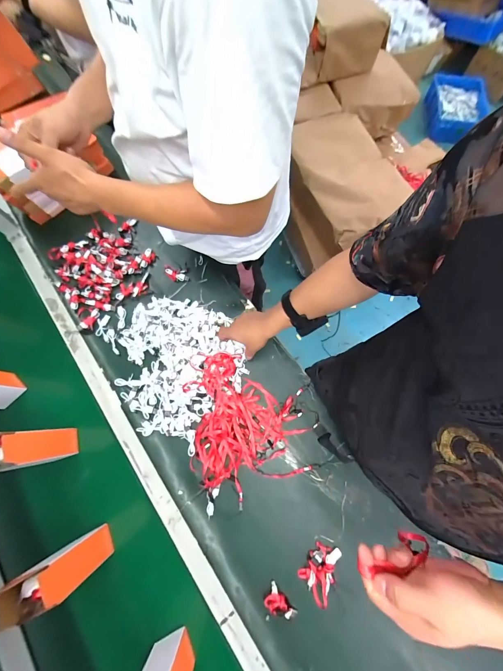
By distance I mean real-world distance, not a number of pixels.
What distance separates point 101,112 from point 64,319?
1.642 feet

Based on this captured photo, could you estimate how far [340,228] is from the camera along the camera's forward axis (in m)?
0.97

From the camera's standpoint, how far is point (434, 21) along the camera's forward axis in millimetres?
1252

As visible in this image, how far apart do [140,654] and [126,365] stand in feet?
1.88

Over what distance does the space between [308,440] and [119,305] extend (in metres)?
0.60

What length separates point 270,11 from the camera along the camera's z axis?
0.21 meters

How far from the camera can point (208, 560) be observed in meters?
0.60

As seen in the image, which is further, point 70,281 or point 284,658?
point 70,281

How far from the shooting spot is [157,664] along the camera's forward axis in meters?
0.53

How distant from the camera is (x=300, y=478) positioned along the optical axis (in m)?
0.65

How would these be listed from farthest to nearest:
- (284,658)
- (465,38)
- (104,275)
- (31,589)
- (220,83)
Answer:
(465,38) > (104,275) > (284,658) > (31,589) > (220,83)

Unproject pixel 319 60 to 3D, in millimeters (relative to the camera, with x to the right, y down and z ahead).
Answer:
(290, -1168, 1083)

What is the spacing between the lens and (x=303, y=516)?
0.63 meters

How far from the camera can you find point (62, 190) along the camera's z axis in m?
0.43

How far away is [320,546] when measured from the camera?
614mm

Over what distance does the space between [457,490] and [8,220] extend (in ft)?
3.73

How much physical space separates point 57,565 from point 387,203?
3.947ft

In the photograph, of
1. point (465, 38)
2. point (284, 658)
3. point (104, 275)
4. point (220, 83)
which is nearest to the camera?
point (220, 83)

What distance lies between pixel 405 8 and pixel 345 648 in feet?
7.83

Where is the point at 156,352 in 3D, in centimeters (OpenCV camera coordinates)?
(-24.0, 3.9, 72.3)

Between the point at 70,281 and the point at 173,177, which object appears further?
the point at 70,281

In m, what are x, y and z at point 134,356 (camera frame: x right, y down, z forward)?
(-0.294, 0.047, 0.719)

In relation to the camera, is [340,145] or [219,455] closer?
[219,455]
